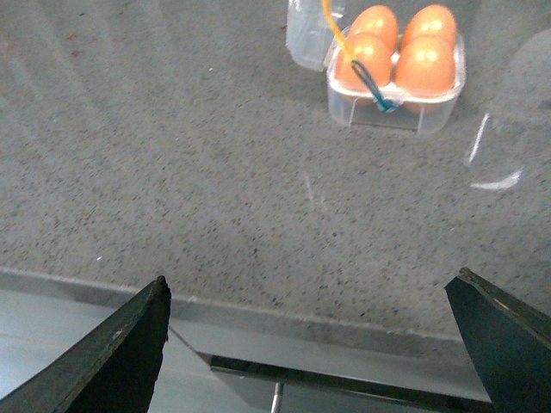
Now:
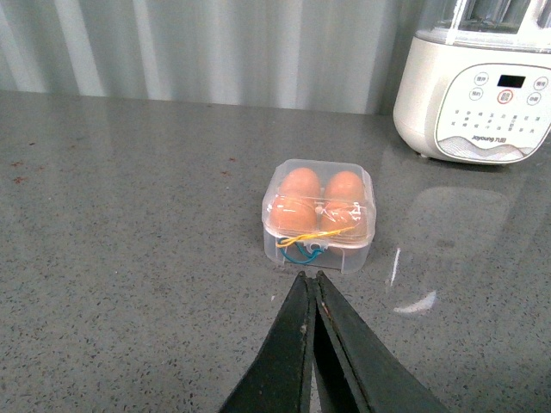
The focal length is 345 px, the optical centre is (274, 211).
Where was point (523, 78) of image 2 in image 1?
out of view
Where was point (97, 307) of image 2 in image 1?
[163, 172]
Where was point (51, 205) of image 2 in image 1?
[109, 76]
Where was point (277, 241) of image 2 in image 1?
[343, 98]
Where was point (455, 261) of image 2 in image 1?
out of view
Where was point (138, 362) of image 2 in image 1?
[204, 220]
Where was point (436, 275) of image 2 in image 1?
[539, 134]
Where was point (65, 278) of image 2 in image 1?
[130, 146]
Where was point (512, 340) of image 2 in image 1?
out of view
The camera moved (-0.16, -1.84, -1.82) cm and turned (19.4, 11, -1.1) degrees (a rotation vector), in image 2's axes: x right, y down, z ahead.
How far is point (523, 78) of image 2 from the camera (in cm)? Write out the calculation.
In image 1: out of view, so can't triangulate
Depth ~ 42.4 cm
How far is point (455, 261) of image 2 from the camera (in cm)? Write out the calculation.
In image 1: out of view, so can't triangulate
Depth ~ 32.5 cm
